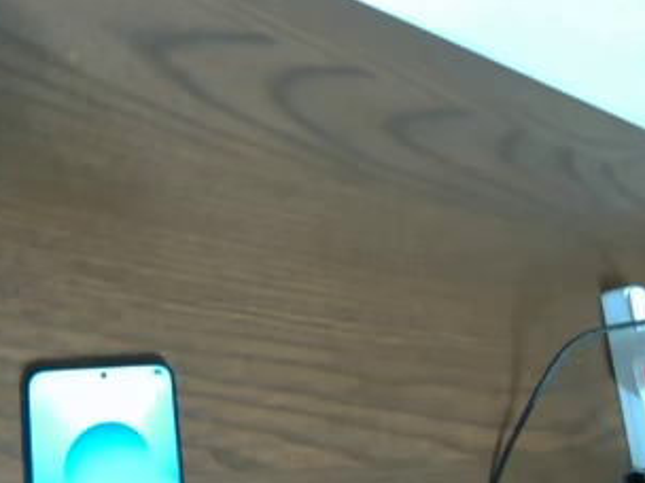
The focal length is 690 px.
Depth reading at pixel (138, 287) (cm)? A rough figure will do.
The camera is 37 centimetres from pixel (138, 287).
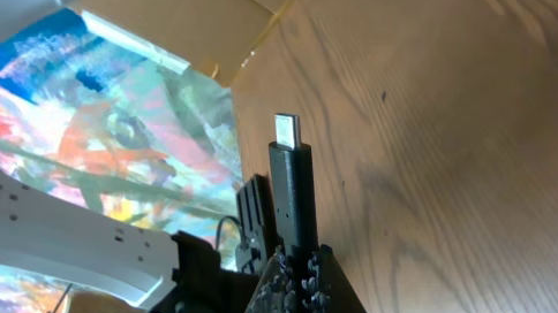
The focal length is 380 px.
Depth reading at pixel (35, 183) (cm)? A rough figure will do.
The camera is 101 centimetres from pixel (35, 183).
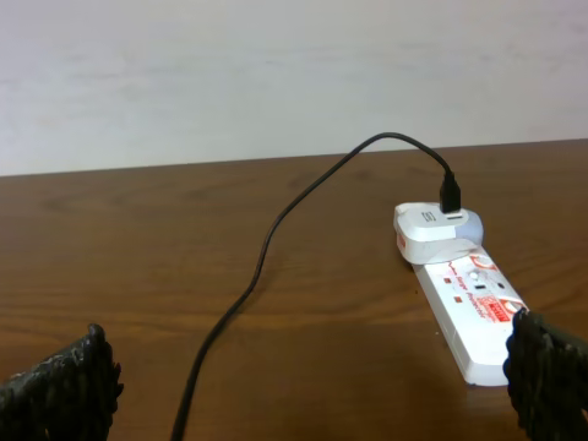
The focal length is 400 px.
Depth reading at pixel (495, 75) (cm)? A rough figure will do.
The camera is 57 centimetres from pixel (495, 75).
